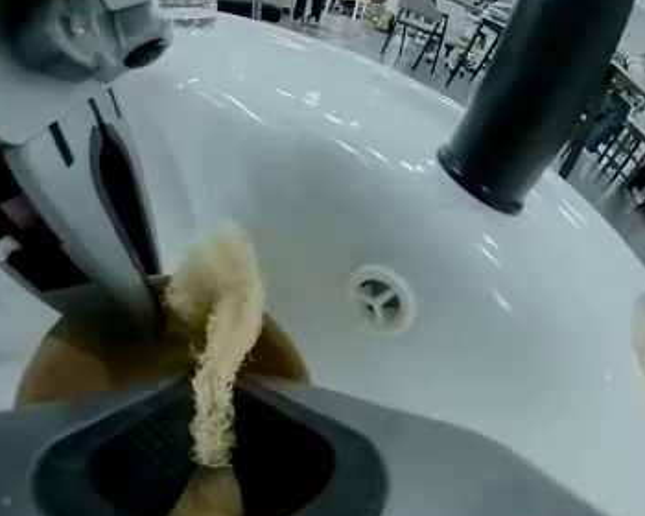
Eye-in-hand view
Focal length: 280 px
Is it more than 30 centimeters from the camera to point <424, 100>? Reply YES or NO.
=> NO
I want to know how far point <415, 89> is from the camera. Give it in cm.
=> 15.5 centimeters
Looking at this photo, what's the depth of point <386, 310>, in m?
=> 0.104 meters
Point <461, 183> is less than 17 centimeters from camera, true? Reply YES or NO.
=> YES
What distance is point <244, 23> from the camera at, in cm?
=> 19.4 centimeters
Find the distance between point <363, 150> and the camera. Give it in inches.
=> 4.6 inches
